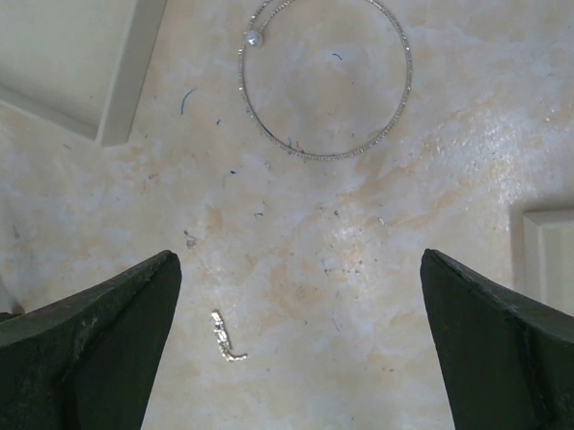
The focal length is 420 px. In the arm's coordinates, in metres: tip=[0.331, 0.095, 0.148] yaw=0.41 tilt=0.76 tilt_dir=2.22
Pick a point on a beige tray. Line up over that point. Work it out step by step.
Beige tray: at (39, 35)
Where the gripper would land: (347, 206)
Error right in the picture ≈ -0.224 m
Error up in the picture ≈ 0.117 m
Picture right, in the arm's axes = (cos(yaw), sin(yaw)) = (cos(0.41), sin(0.41)) = (0.917, 0.399)
Picture up, in the arm's axes = (-sin(yaw), cos(yaw)) = (-0.399, 0.917)
Move = error right · picture right + error up · picture up = -0.224 · (0.917, 0.399) + 0.117 · (-0.399, 0.917) = (-0.252, 0.018) m
Target = tip + move = (0.331, 0.095) + (-0.252, 0.018) = (0.079, 0.113) m
Length of the move = √((-0.252)² + 0.018²) = 0.253 m
Already lined up (within 0.02 m)? 0.253 ≥ 0.02, so no
